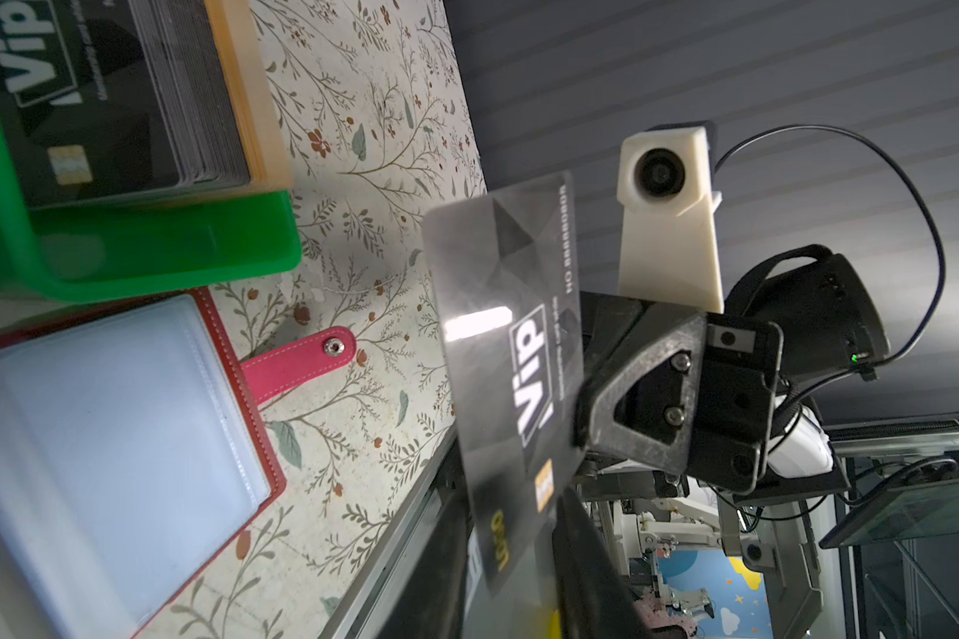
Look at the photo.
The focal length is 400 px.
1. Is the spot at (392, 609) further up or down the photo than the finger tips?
Down
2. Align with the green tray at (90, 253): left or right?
Left
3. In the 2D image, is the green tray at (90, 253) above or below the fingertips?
Above
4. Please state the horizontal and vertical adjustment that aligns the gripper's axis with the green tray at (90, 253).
Left by 152mm, up by 33mm
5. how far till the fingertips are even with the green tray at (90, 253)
75mm
